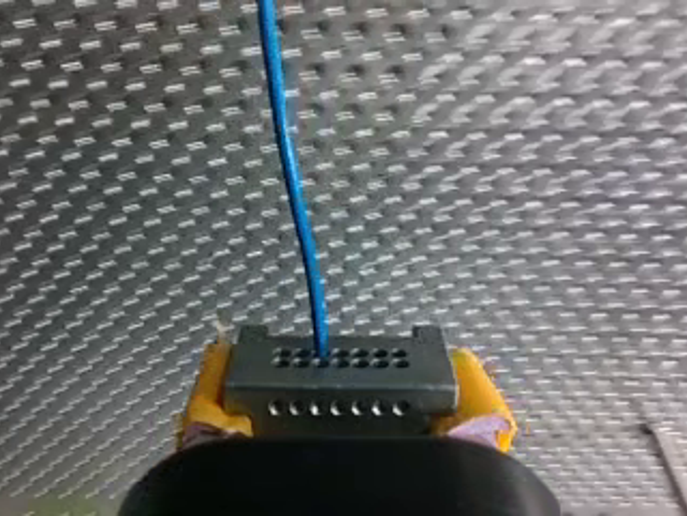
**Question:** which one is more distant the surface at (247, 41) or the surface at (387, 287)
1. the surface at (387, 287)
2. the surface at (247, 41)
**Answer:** 1. the surface at (387, 287)

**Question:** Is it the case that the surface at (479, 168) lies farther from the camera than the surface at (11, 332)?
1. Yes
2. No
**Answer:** 2. No

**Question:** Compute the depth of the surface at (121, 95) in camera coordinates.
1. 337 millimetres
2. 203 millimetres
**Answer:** 1. 337 millimetres

